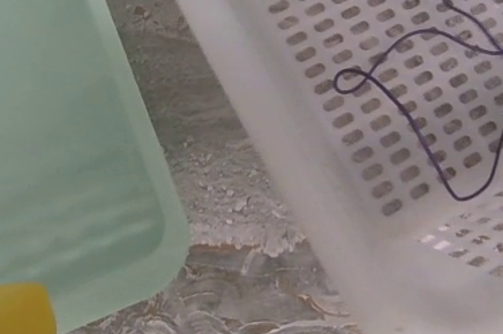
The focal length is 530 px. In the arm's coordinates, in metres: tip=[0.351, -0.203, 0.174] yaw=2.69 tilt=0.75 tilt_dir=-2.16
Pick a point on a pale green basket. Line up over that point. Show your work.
Pale green basket: pixel (18, 164)
Spot straight below the gripper: (271, 292)
Gap right in the picture: about -0.117 m
Gap up in the picture: about 0.055 m
Picture right, in the arm's axes = (cos(yaw), sin(yaw)) = (cos(2.69), sin(2.69)) = (-0.900, 0.436)
Picture up, in the arm's axes = (-sin(yaw), cos(yaw)) = (-0.436, -0.900)
Move = gap right * picture right + gap up * picture up = -0.117 * (-0.900, 0.436) + 0.055 * (-0.436, -0.900) = (0.081, -0.101) m
Target = tip + move = (0.351, -0.203) + (0.081, -0.101) = (0.432, -0.304) m
Length of the move = sqrt(0.081^2 + (-0.101)^2) = 0.129 m
Already lined up (within 0.02 m)? 0.129 >= 0.02, so no
